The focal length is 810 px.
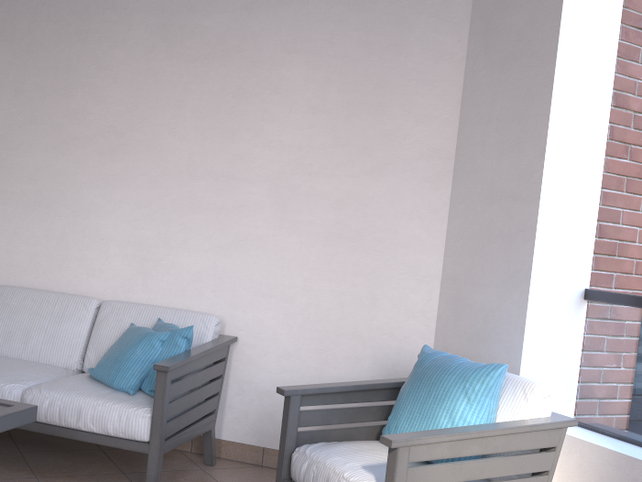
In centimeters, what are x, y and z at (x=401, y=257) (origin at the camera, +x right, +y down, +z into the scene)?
(39, 8, 399)

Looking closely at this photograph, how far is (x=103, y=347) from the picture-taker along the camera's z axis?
4061mm

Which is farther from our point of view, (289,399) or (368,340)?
(368,340)

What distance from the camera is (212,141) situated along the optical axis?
14.0 ft

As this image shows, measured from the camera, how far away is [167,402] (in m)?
3.44

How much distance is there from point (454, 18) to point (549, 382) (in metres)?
1.77

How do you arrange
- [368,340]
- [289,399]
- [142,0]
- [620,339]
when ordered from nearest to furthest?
[289,399] < [620,339] < [368,340] < [142,0]

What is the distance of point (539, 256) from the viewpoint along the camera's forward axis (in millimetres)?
3445

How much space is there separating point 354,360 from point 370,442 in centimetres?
85

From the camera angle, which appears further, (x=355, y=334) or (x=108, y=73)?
(x=108, y=73)

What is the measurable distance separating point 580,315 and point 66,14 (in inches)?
123

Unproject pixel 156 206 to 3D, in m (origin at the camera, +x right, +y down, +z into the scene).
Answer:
(-0.88, -0.18, 4.33)

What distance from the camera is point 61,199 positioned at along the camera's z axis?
448cm

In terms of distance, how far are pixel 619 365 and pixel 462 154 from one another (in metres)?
1.19

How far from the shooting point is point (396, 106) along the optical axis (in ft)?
13.2

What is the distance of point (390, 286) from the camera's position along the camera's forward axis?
3999 millimetres

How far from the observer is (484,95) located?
12.4ft

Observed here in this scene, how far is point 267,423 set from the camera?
4.14 metres

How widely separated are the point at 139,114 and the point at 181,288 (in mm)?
967

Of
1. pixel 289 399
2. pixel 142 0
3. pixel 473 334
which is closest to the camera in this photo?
pixel 289 399

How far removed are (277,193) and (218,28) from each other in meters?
0.93

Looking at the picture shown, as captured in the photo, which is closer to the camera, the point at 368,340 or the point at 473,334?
the point at 473,334

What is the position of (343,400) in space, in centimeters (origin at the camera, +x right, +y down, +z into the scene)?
(9, 66, 332)
